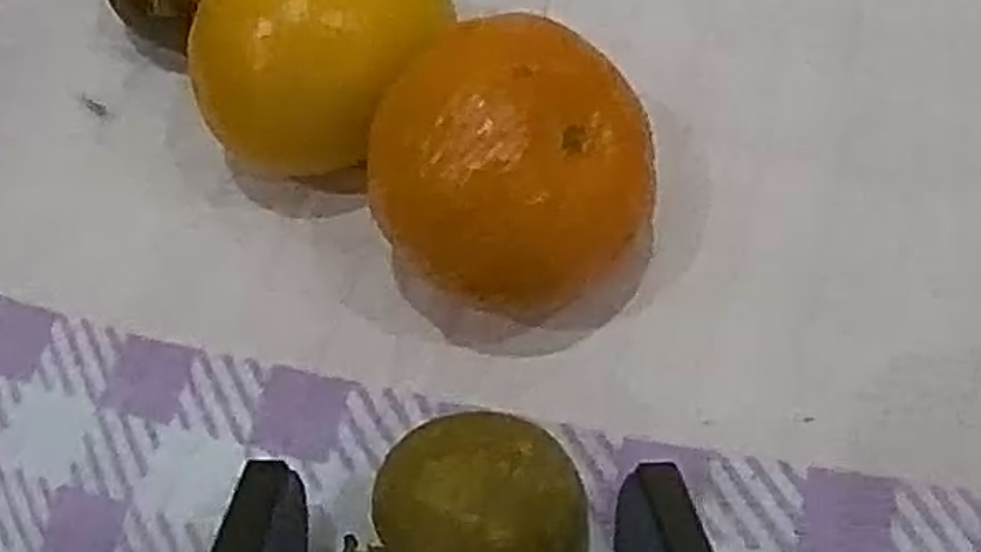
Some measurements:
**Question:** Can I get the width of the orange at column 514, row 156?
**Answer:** approx. 3.6 cm

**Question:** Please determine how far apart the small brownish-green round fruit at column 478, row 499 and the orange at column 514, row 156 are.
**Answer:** approx. 4.0 cm

